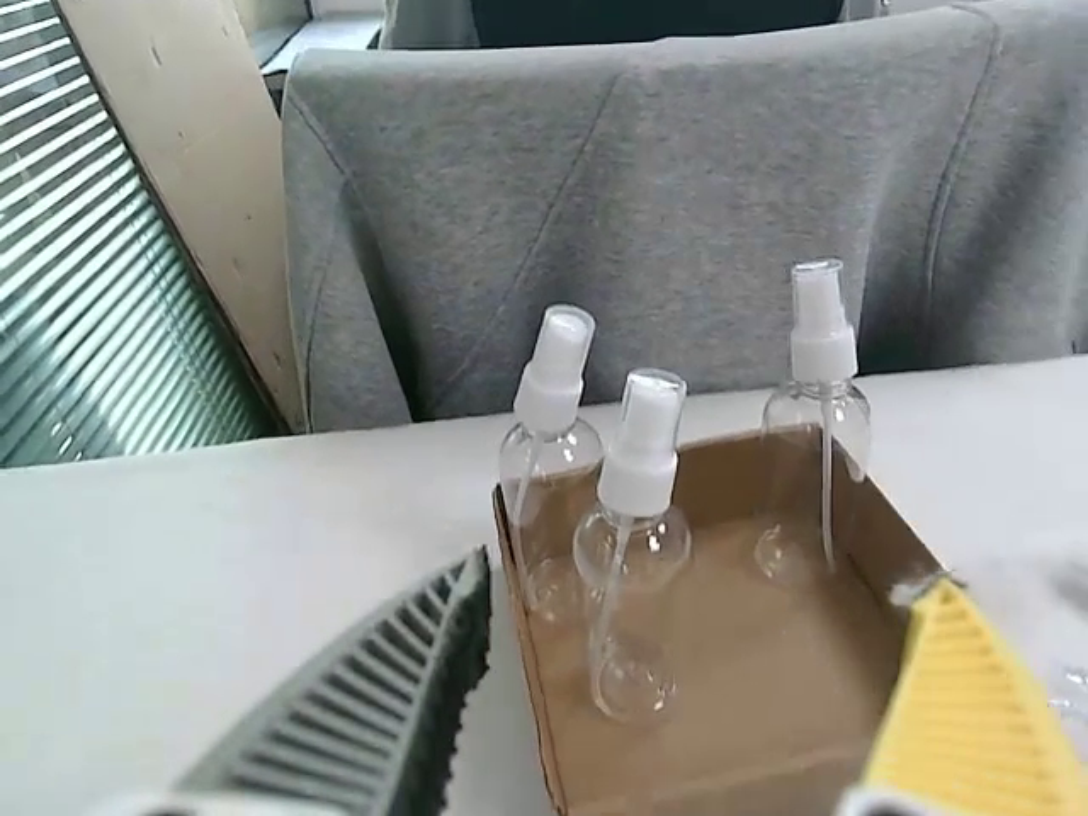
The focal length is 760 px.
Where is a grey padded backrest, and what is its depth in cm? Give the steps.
Pixel: (680, 189)
Edge pixels: (679, 39), (707, 390)
Span in the image = sqrt((707 - 679)**2 + (390 - 39)**2) = 352 px
Actual span ~ 21.0 cm
Distance = focal length * actual span / span in the image = 760 * 21.0 / 352 = 45.3 cm
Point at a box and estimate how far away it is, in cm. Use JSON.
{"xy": [730, 680], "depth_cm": 32.1}
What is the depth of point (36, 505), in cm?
48.0
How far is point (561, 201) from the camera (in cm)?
43.1
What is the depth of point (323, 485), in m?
0.456
